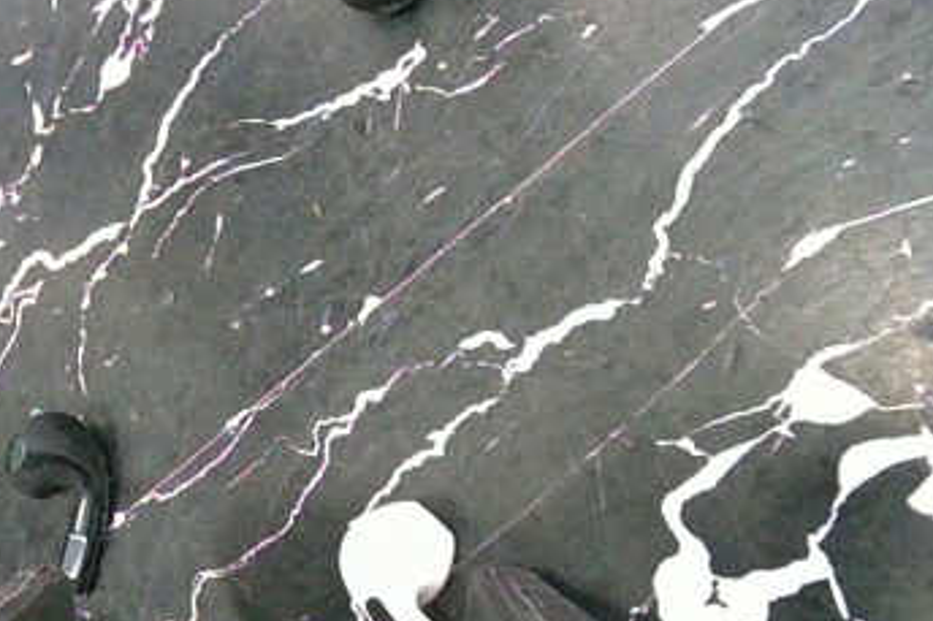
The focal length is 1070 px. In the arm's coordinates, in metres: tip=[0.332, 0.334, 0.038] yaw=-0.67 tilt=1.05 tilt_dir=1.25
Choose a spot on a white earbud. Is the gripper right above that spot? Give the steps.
White earbud: at (394, 557)
Where the gripper would land: (337, 581)
Error right in the image ≈ 0.014 m
Error up in the image ≈ 0.003 m
Image right, in the arm's axes = (cos(yaw), sin(yaw)) = (cos(-0.67), sin(-0.67)) = (0.784, -0.621)
Image up, in the arm's axes = (-sin(yaw), cos(yaw)) = (0.621, 0.784)
Move = error right × image right + error up × image up = 0.014 × (0.784, -0.621) + 0.003 × (0.621, 0.784) = (0.013, -0.006) m
Target = tip + move = (0.332, 0.334) + (0.013, -0.006) = (0.345, 0.328) m
Distance to move = √(0.013² + (-0.006)²) = 0.014 m
Lined up (within 0.02 m)? 0.014 < 0.02, so yes
